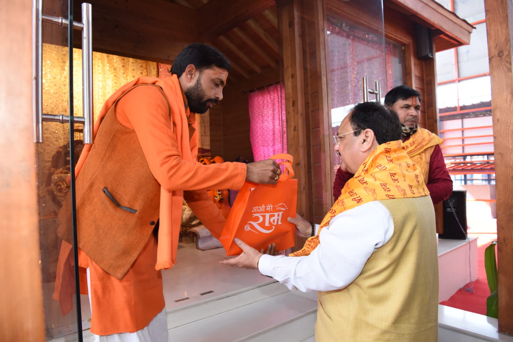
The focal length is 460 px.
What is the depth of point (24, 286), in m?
0.995
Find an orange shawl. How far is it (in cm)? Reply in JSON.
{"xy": [166, 196], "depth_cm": 157.7}
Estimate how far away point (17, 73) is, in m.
0.998
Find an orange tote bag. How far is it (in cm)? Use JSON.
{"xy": [263, 213], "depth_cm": 197.4}
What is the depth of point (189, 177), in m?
1.569
